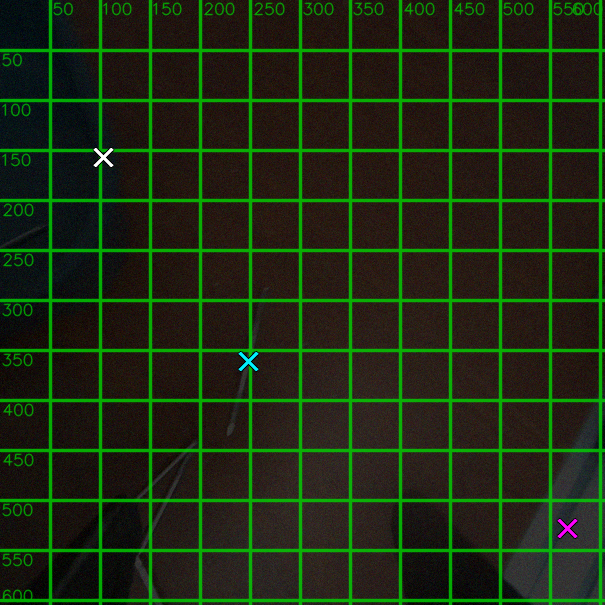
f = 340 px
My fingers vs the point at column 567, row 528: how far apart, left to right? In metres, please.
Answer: right by 0.172 m
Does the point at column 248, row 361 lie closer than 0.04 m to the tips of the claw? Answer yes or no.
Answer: no
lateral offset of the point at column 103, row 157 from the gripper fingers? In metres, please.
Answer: left by 0.060 m
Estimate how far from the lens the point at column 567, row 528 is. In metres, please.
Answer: approximately 0.195 m
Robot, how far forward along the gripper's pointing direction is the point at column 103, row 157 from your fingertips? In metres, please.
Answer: approximately 0.071 m
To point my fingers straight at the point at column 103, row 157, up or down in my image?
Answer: up
